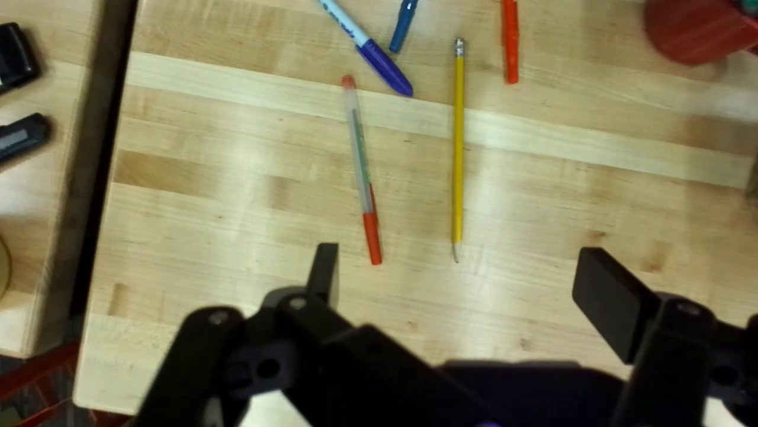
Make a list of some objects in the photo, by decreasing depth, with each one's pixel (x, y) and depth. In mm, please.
- red pen: [366, 196], 344 mm
- yellow pencil: [458, 123], 340 mm
- red pen: [510, 28], 337 mm
- blue pen: [366, 46], 334 mm
- red cup: [687, 32], 310 mm

